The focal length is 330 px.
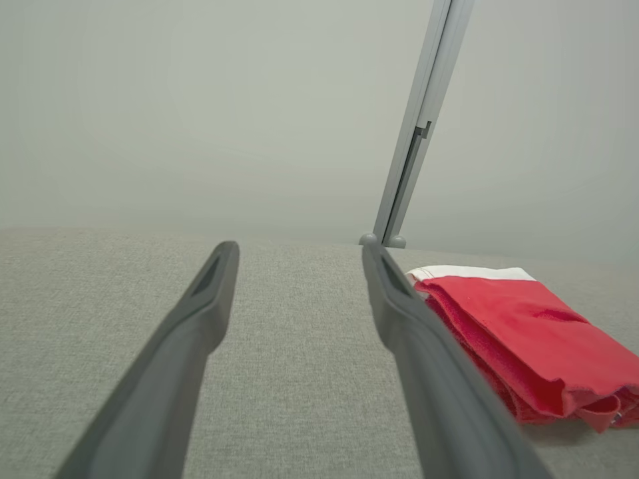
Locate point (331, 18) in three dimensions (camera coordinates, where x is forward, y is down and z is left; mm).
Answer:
(547, -384, -22)

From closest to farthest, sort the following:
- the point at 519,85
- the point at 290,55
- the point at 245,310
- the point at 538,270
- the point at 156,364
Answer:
1. the point at 156,364
2. the point at 245,310
3. the point at 538,270
4. the point at 290,55
5. the point at 519,85

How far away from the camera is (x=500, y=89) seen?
25.05 inches

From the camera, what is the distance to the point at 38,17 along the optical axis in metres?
0.494

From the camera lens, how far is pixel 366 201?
729mm

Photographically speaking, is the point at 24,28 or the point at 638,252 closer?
the point at 24,28

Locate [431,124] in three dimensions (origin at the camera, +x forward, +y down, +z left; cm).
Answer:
(66.2, -23.5, -23.0)

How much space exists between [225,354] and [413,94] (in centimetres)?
58.6

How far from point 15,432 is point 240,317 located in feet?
0.523

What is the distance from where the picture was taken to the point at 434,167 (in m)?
0.708

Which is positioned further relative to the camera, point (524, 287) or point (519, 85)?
point (519, 85)

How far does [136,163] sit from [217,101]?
8.28 inches

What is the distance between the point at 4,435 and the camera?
0.177m

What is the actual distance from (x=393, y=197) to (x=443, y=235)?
0.559ft

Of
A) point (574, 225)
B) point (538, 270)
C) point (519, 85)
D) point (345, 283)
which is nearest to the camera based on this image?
point (345, 283)

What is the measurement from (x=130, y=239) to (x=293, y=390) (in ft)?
0.946

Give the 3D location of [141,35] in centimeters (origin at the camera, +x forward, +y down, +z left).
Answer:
(52.8, -35.0, 30.4)

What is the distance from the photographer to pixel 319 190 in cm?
70.3

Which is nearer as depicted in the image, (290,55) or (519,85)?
(290,55)

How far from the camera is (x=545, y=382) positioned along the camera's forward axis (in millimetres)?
195

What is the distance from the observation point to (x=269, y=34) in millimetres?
549

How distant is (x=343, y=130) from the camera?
647mm

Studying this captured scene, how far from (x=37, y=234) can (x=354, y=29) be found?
1.892ft
